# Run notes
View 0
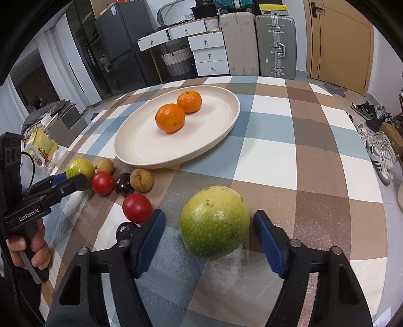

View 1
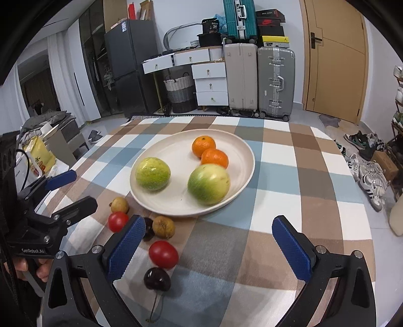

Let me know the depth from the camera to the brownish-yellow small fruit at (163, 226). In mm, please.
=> The depth is 156 millimetres.
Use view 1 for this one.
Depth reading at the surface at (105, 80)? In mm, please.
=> About 1690 millimetres from the camera.
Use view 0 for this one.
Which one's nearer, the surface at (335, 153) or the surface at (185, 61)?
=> Pretty sure it's the surface at (335, 153).
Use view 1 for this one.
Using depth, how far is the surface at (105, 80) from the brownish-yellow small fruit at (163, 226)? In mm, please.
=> They're about 2691 millimetres apart.
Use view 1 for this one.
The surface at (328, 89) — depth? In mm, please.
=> Estimated at 1247 millimetres.
